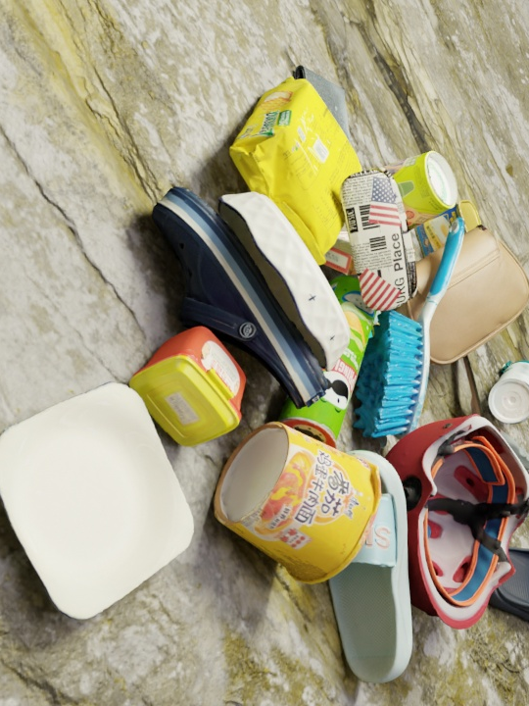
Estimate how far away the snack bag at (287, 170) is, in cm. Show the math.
Edges: (244, 121), (342, 228)
Real span parallel to the image plane ≈ 17.0 cm
Apparent span = √((342 - 244)² + (228 - 121)²) = 145 px
Focal length ≈ 900 px
Distance from the camera = focal length · real span / apparent span = 900 · 17.0 / 145 = 105.5 cm
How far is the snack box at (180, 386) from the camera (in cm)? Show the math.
Edges: (160, 345), (229, 432)
Real span parallel to the image plane ≈ 10.3 cm
Apparent span = √((229 - 160)² + (432 - 345)²) = 111 px
Distance from the camera = focal length · real span / apparent span = 900 · 10.3 / 111 = 83.5 cm
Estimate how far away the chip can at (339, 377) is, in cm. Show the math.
Edges: (357, 277), (298, 430)
Real span parallel to the image plane ≈ 18.6 cm
Apparent span = √((357 - 298)² + (430 - 277)²) = 164 px
Distance from the camera = focal length · real span / apparent span = 900 · 18.6 / 164 = 102.1 cm
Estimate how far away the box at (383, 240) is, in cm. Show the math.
Edges: (365, 171), (392, 309)
Real span parallel to the image plane ≈ 16.5 cm
Apparent span = √((392 - 365)² + (309 - 171)²) = 141 px
Distance from the camera = focal length · real span / apparent span = 900 · 16.5 / 141 = 105.3 cm
